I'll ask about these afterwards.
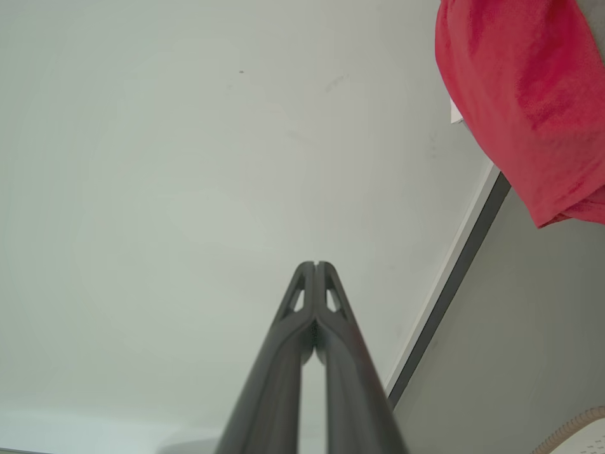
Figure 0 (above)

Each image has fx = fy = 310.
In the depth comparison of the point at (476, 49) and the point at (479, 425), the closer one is the point at (476, 49).
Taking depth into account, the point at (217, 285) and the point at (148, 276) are one hundred fifty-five millimetres apart.
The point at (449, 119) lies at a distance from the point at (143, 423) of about one thousand one hundred eighty-seven millimetres.
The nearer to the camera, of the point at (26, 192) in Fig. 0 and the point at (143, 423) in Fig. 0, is the point at (26, 192) in Fig. 0.
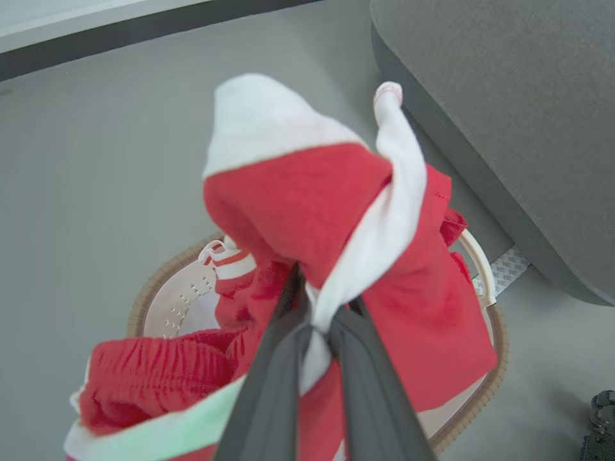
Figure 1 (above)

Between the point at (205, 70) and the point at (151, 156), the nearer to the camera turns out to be the point at (151, 156).
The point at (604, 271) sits three hundred thirty-nine millimetres from the camera.
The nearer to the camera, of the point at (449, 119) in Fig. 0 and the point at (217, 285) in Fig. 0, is the point at (449, 119) in Fig. 0.
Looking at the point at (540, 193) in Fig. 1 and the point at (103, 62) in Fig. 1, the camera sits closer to the point at (540, 193) in Fig. 1.
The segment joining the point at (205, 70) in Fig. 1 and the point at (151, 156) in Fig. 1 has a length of one hundred ninety-one millimetres.
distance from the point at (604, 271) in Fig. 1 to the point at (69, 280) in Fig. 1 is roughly six hundred thirty-three millimetres
